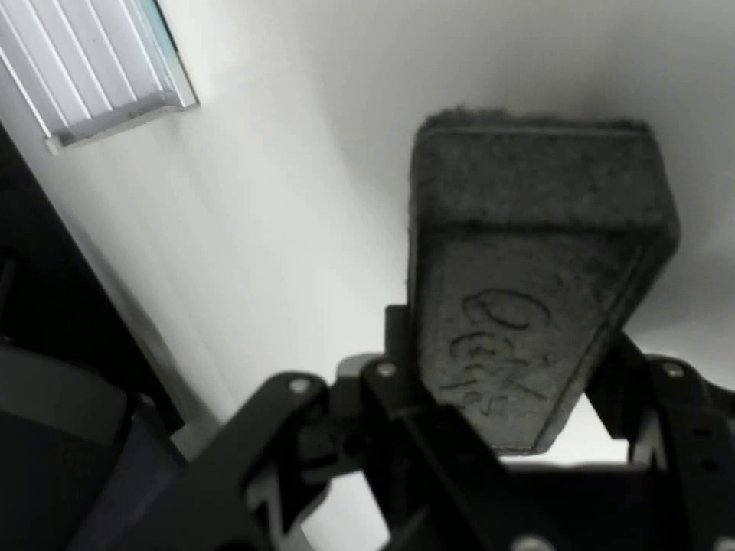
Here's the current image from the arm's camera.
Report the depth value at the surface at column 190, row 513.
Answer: 0.085 m.
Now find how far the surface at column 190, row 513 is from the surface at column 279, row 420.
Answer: 0.024 m.
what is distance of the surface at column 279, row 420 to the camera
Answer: 0.105 m.
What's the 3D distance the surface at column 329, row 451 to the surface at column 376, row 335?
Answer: 0.191 m.
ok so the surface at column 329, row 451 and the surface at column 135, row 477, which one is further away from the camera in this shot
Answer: The surface at column 135, row 477.
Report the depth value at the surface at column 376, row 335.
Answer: 0.307 m.
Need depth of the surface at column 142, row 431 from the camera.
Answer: 0.939 m.
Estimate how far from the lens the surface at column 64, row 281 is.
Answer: 1.439 m.
